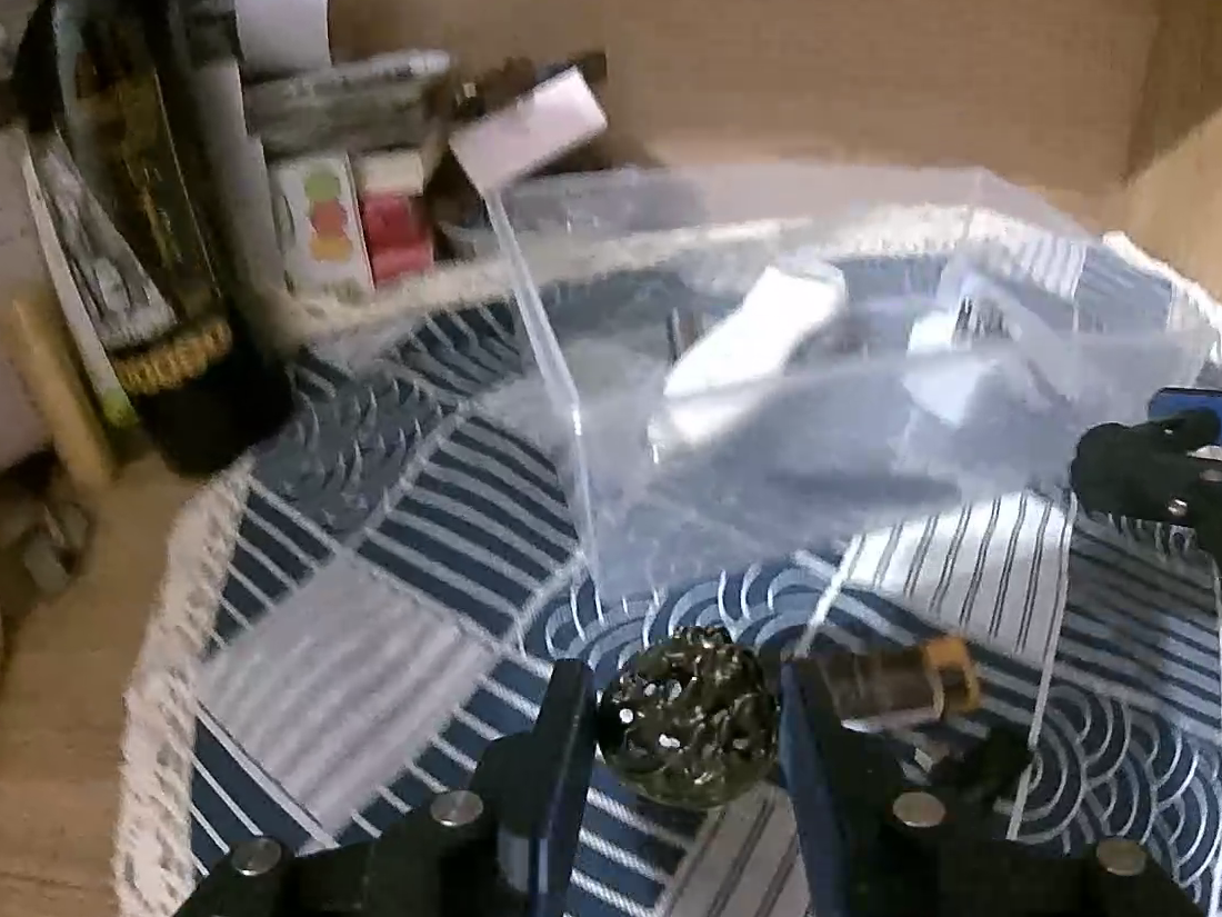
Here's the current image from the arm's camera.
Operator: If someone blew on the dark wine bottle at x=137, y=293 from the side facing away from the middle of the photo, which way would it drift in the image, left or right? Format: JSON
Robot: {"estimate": "right"}
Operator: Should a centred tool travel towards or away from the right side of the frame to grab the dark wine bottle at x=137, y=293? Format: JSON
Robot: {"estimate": "away from"}
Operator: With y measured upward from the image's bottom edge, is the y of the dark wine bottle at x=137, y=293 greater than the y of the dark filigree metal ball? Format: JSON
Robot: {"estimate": "yes"}
